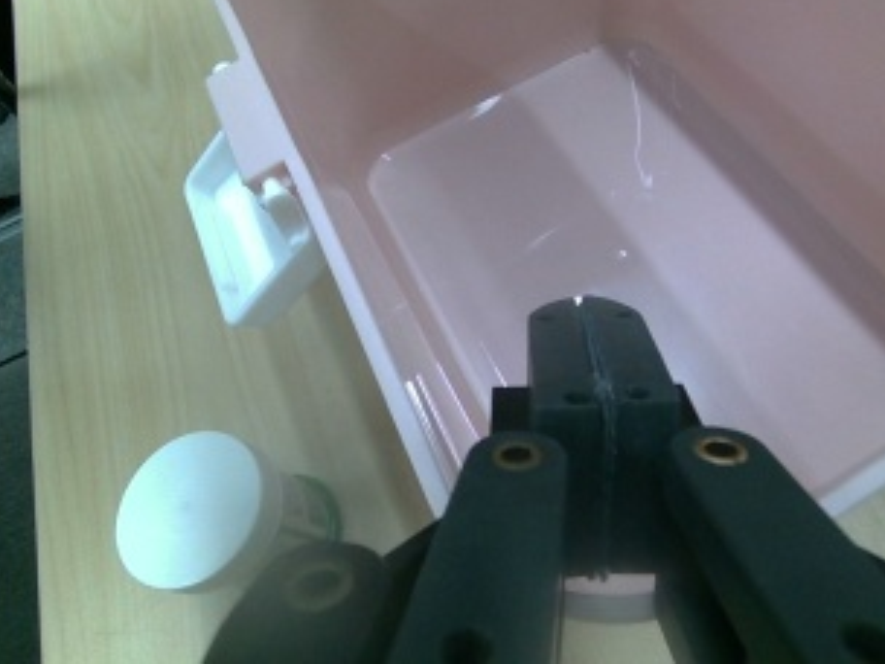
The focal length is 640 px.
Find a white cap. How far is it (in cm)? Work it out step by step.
Position in the image: (199, 511)
Opposite edges: (120, 511), (280, 511)
Apparent span = 280 - 120 = 160 px
True span ~ 4.2 cm
Depth = focal length * true span / apparent span = 640 * 4.2 / 160 = 16.8 cm
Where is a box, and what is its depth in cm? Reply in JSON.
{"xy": [804, 155], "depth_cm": 24.4}
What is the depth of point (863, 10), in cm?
19.9
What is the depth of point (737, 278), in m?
0.23
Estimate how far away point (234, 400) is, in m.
0.24
